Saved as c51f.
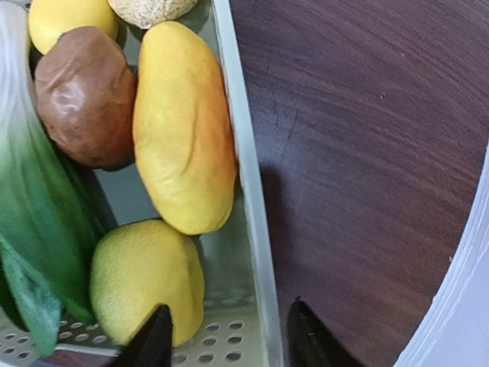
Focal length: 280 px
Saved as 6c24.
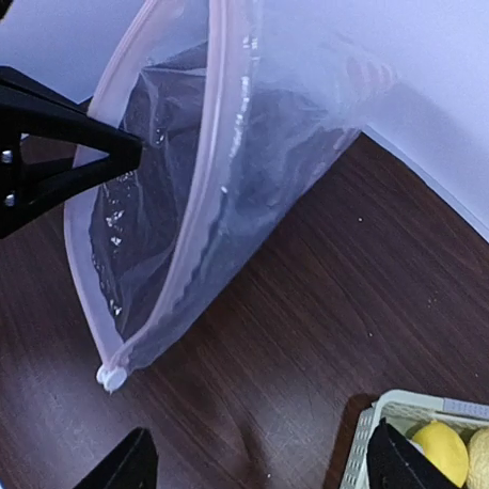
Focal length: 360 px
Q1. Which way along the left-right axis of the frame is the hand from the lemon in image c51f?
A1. Right.

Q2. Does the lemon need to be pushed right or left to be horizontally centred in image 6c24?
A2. Left.

